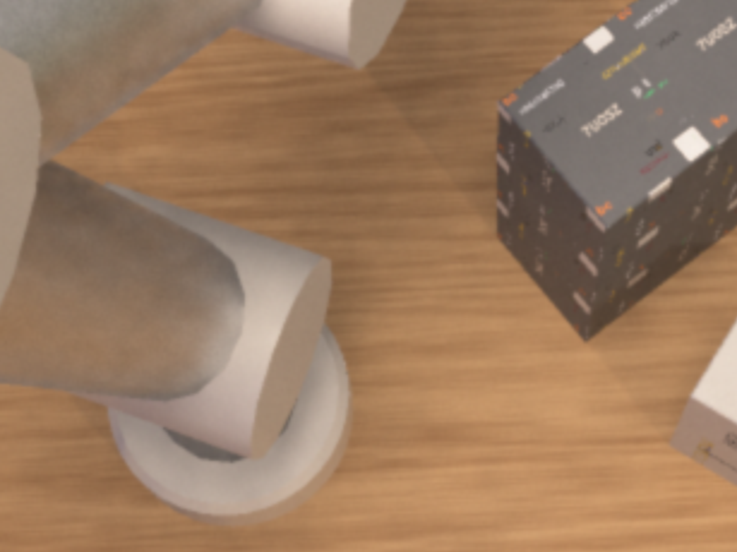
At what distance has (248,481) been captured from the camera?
0.754m

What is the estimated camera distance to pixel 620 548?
30.38 inches

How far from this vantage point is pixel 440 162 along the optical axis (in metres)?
0.826

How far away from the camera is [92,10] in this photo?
0.361 metres
